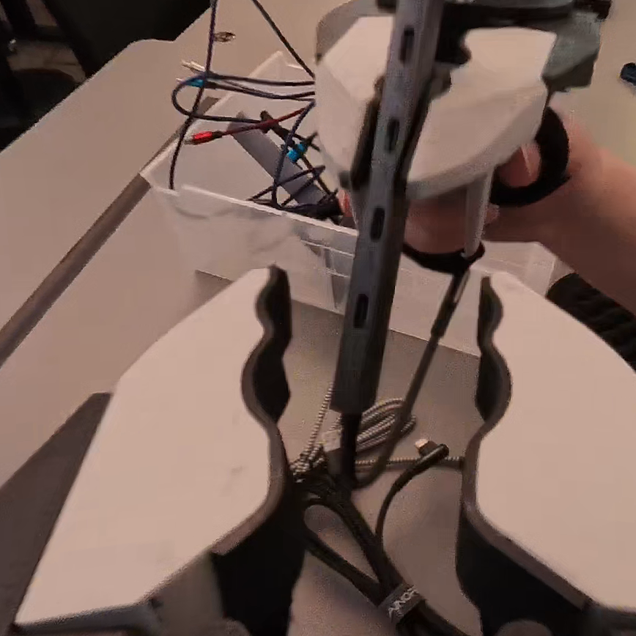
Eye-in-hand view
[request] Please tell me the depth of the grey hub located at (387, 176) as seen from the camera.
[reply] 138 millimetres
[request] Distance of the grey hub located at (387, 176) relative to the tabletop located at (3, 222)?
[reply] 538 millimetres
[request] Which is farther away in this picture, the spot at pixel (137, 88) or the spot at pixel (349, 219)?
[reply] The spot at pixel (137, 88)
[request] Depth reading at the tabletop located at (3, 222)?
[reply] 581 millimetres
[request] Depth check: is the spot at pixel (481, 203) in front of the spot at pixel (306, 527) from the camera's point of view? Yes or no?
[reply] Yes
[request] depth from camera for the spot at pixel (382, 429)
[reply] 399 millimetres
[request] Please tell me the depth of the spot at pixel (261, 314) as seen from the camera.
[reply] 112 millimetres
[request] Say the depth of the spot at pixel (244, 535).
[reply] 71 millimetres
